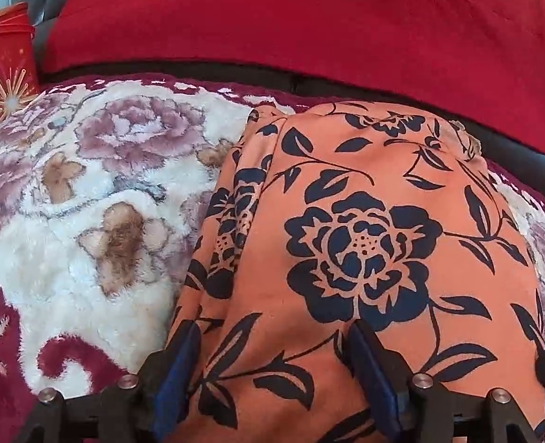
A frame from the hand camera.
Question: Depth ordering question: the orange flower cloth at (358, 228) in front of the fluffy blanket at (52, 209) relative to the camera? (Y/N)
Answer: Y

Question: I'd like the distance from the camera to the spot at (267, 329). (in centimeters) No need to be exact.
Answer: 11 centimeters

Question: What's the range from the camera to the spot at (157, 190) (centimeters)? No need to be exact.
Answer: 26 centimeters

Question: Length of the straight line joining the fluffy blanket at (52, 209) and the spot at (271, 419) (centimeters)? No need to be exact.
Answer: 25 centimeters

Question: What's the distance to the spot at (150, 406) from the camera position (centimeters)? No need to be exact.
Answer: 6 centimeters

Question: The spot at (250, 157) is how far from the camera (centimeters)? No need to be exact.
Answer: 18 centimeters

